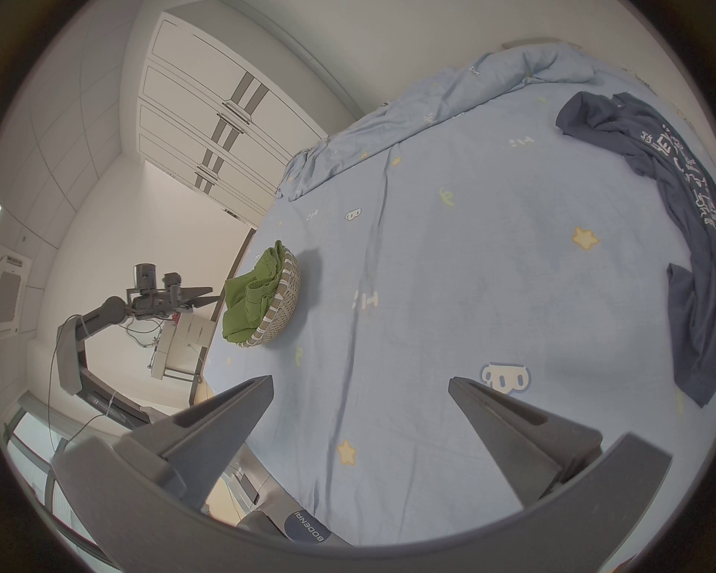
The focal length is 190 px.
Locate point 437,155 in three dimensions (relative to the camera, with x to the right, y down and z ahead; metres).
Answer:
(0.184, -0.300, 0.369)

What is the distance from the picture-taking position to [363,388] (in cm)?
25.9

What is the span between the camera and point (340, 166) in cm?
64.4

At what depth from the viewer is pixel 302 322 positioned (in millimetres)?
411

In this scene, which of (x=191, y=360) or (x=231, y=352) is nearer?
(x=231, y=352)

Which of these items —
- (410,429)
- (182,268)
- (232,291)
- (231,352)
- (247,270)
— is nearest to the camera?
(410,429)

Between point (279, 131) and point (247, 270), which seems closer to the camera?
point (247, 270)

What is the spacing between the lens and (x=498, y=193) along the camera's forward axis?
24.4 centimetres

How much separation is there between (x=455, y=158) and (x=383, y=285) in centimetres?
31.2

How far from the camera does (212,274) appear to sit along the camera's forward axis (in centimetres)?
274.4

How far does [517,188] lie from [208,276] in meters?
3.675

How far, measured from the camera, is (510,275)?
7.78 inches

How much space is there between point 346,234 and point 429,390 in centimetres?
36.5

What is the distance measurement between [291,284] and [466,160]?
1.465 feet

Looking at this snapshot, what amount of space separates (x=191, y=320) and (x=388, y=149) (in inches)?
133.80

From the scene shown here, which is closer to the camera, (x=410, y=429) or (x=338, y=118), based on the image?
(x=410, y=429)

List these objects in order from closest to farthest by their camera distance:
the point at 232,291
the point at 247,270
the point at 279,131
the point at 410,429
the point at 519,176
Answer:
1. the point at 410,429
2. the point at 519,176
3. the point at 232,291
4. the point at 247,270
5. the point at 279,131

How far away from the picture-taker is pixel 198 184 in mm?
1534

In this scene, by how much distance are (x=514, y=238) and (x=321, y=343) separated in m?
0.352

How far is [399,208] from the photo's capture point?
370 mm

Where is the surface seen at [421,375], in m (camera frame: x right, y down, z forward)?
(0.080, 0.109, 0.220)

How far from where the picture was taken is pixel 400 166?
17.16 inches

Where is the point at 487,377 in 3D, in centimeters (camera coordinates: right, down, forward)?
(14.1, 9.8, 17.3)
